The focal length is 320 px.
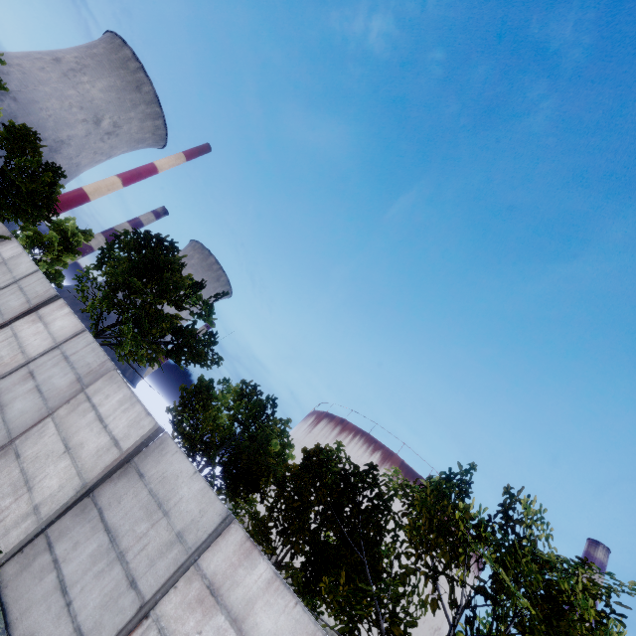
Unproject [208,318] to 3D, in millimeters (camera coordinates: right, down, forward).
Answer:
(-5827, 26, 16875)

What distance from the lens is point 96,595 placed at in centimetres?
575

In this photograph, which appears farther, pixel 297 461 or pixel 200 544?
pixel 297 461

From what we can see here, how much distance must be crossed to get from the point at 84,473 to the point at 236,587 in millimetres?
4386

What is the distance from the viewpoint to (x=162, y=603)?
18.3 ft

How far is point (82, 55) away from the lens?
67.8 m

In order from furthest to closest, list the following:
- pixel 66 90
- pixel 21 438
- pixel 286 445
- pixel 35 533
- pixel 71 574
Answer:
1. pixel 66 90
2. pixel 286 445
3. pixel 21 438
4. pixel 35 533
5. pixel 71 574

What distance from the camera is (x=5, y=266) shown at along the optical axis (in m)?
14.8

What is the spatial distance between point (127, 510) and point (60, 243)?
19477 mm

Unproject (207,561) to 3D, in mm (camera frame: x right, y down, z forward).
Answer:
(-2065, 4546, 5926)

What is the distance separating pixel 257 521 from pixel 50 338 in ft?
30.5

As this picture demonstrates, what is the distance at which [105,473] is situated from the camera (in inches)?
281

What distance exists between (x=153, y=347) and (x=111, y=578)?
32.1 ft

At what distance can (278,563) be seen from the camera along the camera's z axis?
29.0 ft

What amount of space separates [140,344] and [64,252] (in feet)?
32.4

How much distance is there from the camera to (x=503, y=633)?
6.40 metres

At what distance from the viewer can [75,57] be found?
67000mm

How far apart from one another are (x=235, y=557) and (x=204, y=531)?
0.84m

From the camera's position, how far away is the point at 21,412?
348 inches

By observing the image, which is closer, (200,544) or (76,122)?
(200,544)

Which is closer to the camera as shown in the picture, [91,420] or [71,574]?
[71,574]

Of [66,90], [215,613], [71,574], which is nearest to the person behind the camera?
[215,613]

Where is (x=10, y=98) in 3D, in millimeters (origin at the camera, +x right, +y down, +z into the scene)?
(-56792, -40461, 58719)
